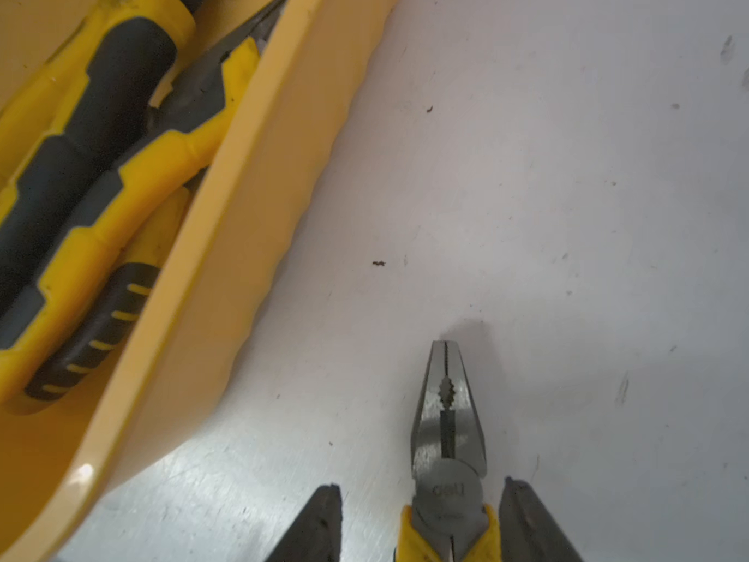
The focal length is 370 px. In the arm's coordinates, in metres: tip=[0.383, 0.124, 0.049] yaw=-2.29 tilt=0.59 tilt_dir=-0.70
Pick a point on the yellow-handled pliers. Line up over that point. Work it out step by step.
Yellow-handled pliers: at (449, 526)
Where the gripper would land: (404, 461)
Error right in the image ~ 0.013 m
Error up in the image ~ -0.015 m
Image right, in the arm's axes = (cos(yaw), sin(yaw)) = (cos(-2.29), sin(-2.29)) = (-0.659, -0.752)
Image up, in the arm's axes = (-sin(yaw), cos(yaw)) = (0.752, -0.659)
Move = error right * image right + error up * image up = 0.013 * (-0.659, -0.752) + (-0.015) * (0.752, -0.659) = (-0.020, 0.000) m
New position = tip + move = (0.383, 0.124) + (-0.020, 0.000) = (0.363, 0.124) m
Length of the move = sqrt((-0.020)**2 + 0.000**2) = 0.02000 m
Lined up to begin with (within 0.02 m)? 0.02000 >= 0.02, so no
